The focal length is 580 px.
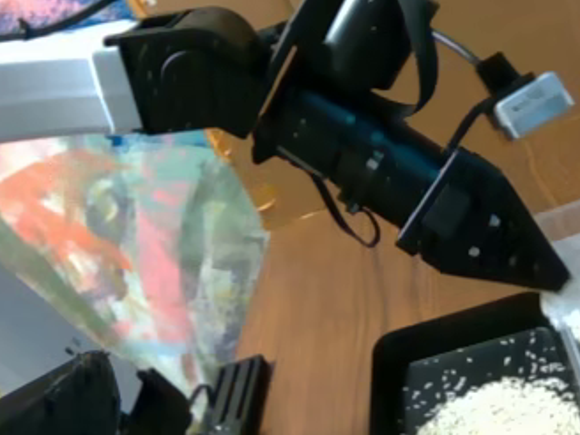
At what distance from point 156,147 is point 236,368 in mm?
485

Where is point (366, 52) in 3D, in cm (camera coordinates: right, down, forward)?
(4.3, -9.1, 30.8)

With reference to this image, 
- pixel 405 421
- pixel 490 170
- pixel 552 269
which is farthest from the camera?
pixel 405 421

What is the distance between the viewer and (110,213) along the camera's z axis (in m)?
1.13

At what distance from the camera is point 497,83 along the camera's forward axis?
34.0 cm

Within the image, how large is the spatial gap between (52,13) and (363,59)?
0.77 m

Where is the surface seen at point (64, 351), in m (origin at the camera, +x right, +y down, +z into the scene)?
(-0.164, 0.098, 0.459)

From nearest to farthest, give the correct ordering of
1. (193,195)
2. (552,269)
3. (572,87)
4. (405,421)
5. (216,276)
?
(552,269) → (405,421) → (572,87) → (193,195) → (216,276)

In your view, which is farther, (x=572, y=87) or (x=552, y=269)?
(x=572, y=87)

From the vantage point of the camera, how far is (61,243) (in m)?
1.17

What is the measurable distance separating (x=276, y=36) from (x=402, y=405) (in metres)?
0.38

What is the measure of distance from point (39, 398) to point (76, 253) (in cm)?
115.7

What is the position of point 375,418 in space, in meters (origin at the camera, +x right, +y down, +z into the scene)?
(0.081, 0.184, 0.531)

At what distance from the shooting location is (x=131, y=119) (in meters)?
0.33

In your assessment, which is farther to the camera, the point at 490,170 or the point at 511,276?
the point at 511,276

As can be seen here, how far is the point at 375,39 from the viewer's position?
30.4cm

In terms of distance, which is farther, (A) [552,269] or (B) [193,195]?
(B) [193,195]

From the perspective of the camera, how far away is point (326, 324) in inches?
28.87

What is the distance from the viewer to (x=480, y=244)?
1.036ft

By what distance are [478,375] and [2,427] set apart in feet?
1.73

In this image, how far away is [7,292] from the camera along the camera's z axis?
0.44m

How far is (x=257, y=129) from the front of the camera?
34.3 centimetres

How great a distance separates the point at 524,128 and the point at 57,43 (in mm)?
256
